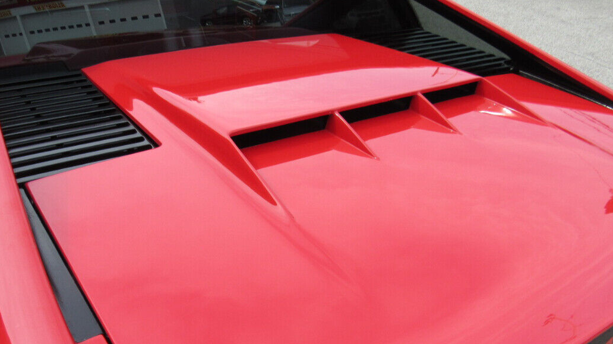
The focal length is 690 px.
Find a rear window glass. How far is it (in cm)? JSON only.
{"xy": [198, 17], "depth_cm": 174.8}
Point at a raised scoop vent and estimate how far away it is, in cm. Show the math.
Pixel: (357, 115)
Edge pixels: (237, 143), (479, 91)
Apparent span = √((479 − 237)² + (143 − 91)²) = 248 px
Real span ≈ 49.4 cm
Depth = focal length × real span ÷ apparent span = 690 × 49.4 ÷ 248 = 137.4 cm
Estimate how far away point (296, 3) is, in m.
1.94
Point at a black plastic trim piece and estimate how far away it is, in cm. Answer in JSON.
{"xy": [59, 123], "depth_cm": 133.5}
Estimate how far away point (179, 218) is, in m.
1.10
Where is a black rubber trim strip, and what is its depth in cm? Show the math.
Pixel: (62, 280)
Edge pixels: (21, 191), (89, 338)
Apparent span = √((89 − 21)² + (338 − 191)²) = 162 px
Real span ≈ 23.4 cm
Depth = focal length × real span ÷ apparent span = 690 × 23.4 ÷ 162 = 99.7 cm
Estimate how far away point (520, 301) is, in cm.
101.4
